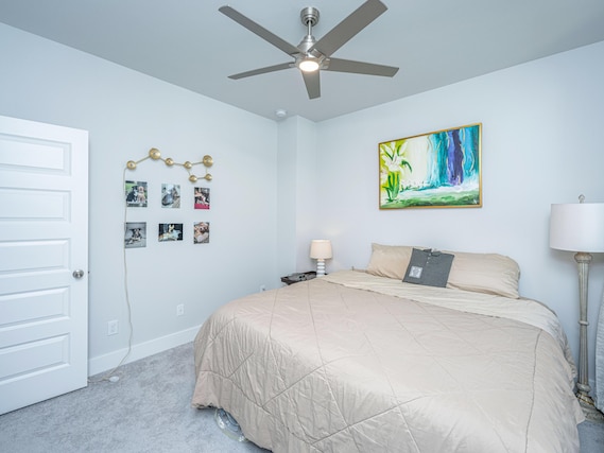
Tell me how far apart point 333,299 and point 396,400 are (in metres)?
1.06

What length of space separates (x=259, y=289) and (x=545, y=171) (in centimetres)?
315

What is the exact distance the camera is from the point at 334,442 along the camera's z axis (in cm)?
109

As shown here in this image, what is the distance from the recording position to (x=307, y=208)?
12.1 ft

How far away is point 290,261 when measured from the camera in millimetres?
3596

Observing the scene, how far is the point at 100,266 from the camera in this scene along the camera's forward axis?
237 cm

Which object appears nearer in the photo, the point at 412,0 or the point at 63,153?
the point at 412,0

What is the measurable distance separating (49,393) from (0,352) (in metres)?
0.42

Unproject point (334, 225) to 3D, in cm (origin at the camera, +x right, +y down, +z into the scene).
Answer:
(44, -1, 362)

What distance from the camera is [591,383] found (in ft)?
6.59

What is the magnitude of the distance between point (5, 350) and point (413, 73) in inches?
148

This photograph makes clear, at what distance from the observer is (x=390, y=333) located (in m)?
1.39

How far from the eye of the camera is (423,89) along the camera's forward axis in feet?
9.17

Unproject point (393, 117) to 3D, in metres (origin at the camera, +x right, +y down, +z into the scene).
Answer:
(1.02, -1.22, 3.08)

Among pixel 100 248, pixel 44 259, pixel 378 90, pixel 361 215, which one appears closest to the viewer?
pixel 44 259

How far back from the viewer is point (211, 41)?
6.83 feet

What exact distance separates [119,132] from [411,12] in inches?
97.5

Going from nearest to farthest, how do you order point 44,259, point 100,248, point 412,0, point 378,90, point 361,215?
point 412,0 → point 44,259 → point 100,248 → point 378,90 → point 361,215

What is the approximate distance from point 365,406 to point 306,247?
267 centimetres

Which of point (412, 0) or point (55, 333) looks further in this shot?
point (55, 333)

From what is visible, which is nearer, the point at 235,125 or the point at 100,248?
the point at 100,248

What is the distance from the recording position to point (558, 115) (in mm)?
2157

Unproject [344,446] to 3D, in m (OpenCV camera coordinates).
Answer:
(0.16, 0.84, 1.06)
